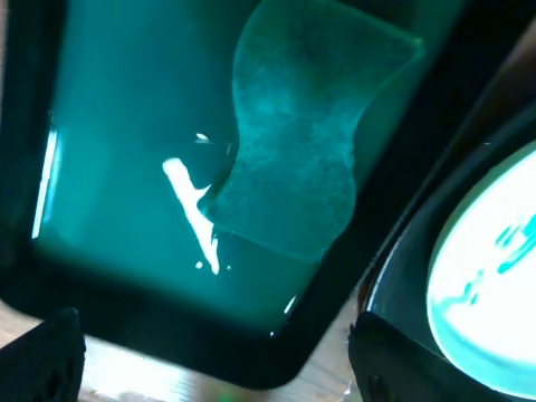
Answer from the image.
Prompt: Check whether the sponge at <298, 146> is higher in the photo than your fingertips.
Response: Yes.

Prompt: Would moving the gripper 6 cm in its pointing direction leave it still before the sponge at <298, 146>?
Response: Yes.

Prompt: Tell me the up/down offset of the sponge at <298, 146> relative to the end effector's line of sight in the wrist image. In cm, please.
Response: Up 2.1 cm.

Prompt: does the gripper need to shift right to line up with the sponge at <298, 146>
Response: Yes.

